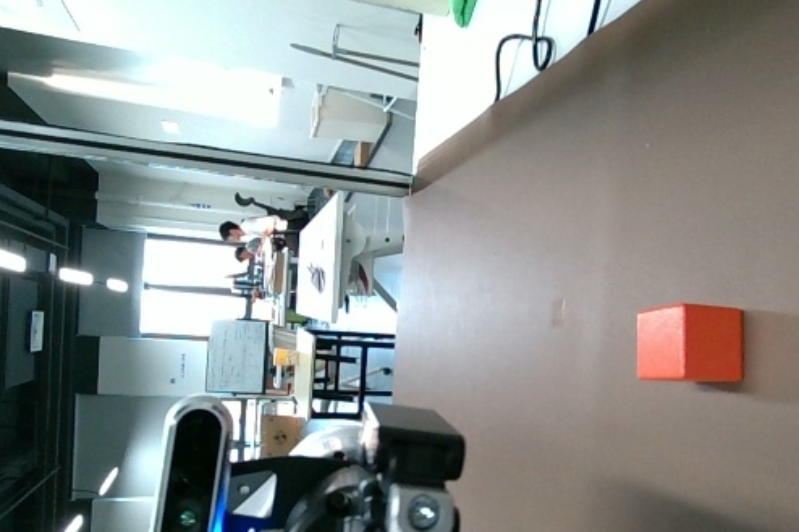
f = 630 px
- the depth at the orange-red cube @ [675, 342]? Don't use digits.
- sixteen inches
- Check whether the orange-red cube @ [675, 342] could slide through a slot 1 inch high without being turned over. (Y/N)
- N
